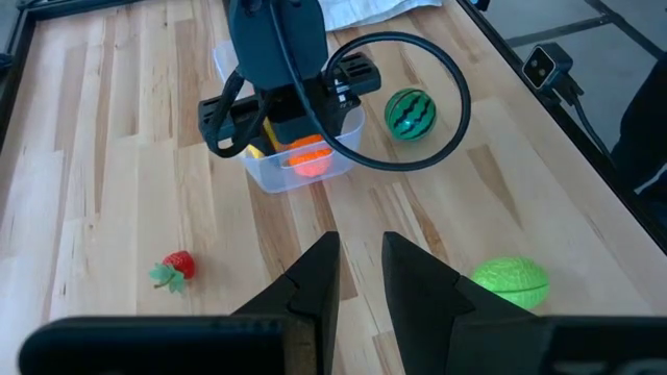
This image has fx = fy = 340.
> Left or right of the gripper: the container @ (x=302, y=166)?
Left.
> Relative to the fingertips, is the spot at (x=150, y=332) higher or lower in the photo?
Lower.
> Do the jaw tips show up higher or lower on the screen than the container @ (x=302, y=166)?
Lower.
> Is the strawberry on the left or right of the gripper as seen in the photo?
Left.
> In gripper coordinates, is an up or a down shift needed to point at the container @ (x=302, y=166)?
Down.
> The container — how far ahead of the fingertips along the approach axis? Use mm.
Approx. 257 millimeters.
